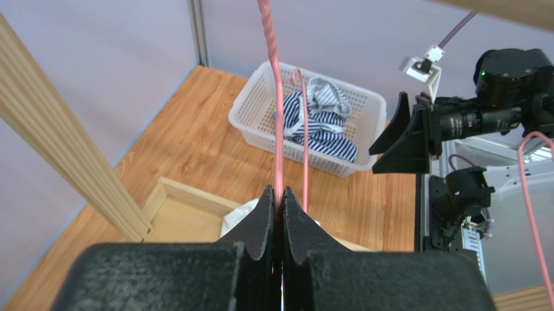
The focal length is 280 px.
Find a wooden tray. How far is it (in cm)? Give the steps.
Pixel: (185, 211)
Edge pixels: (144, 205), (220, 231)
Apparent span = sqrt((220 - 144)^2 + (231 - 205)^2) = 80 px
Actual span: about 15.9 cm
Depth = focal length * actual span / apparent span = 280 * 15.9 / 80 = 55.6 cm
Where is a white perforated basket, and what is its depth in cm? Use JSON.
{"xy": [251, 115], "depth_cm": 73.3}
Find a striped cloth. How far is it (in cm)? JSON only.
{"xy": [330, 109], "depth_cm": 73.8}
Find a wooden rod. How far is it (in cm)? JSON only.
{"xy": [35, 111], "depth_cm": 25.0}
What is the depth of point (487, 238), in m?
0.646
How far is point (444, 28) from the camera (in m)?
0.640
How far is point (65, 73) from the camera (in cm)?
47.2
